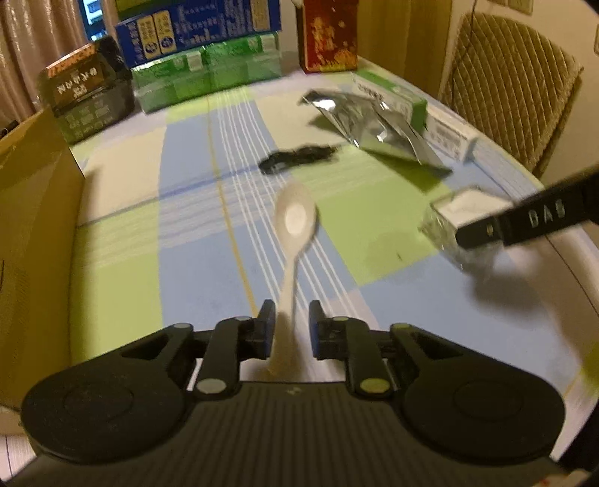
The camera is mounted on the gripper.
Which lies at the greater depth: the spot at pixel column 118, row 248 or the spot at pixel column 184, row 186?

The spot at pixel column 184, row 186

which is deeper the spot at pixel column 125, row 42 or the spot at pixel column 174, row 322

The spot at pixel column 125, row 42

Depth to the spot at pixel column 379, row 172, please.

About 11.0 in

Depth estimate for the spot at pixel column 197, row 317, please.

About 7.5 in

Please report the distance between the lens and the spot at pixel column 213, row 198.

About 10.6 in

